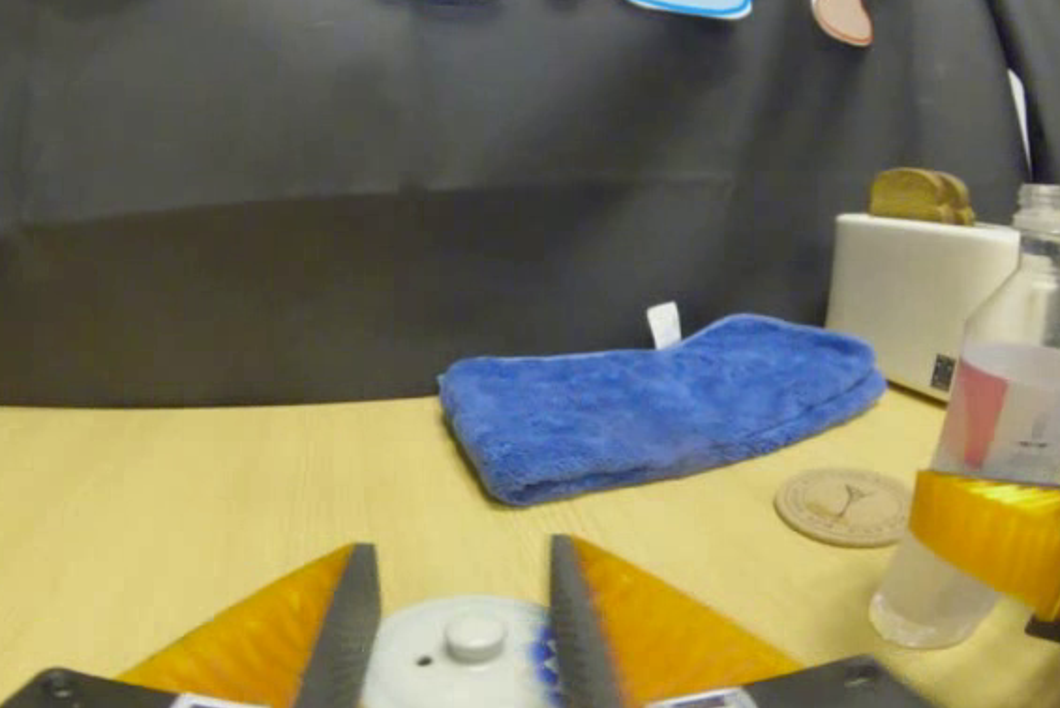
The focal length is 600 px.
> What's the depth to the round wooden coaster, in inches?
10.7 in
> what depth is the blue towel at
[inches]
14.4 in
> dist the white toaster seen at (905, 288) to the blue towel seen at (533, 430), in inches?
14.9 in
